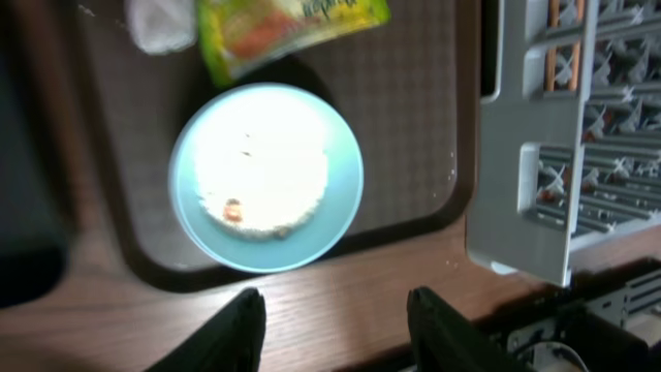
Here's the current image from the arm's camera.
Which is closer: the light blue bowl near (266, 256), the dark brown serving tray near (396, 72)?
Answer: the light blue bowl
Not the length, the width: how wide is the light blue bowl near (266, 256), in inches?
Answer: ~4.8 in
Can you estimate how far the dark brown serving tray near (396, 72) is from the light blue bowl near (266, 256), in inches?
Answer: ~7.0 in
